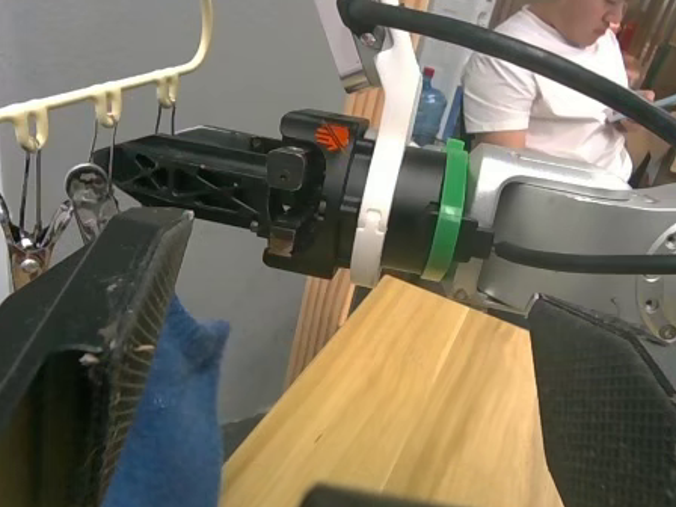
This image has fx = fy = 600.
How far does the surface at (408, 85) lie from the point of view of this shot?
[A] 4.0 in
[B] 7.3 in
B
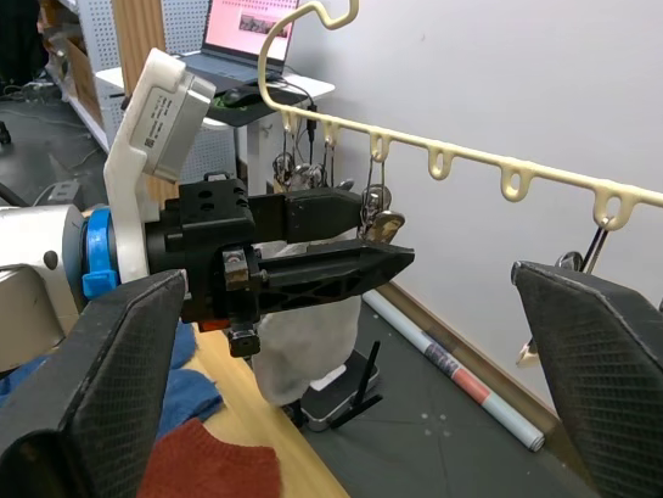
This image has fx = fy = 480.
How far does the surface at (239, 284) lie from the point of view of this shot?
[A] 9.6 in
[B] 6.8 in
B
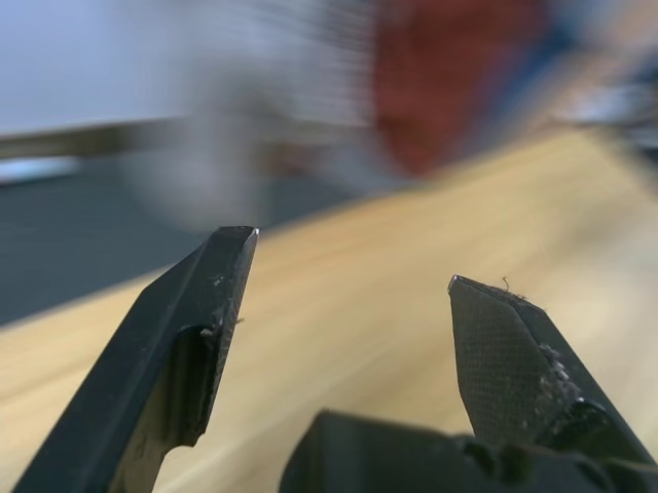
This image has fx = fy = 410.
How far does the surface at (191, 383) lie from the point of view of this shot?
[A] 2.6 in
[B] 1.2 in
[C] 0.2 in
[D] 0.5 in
A
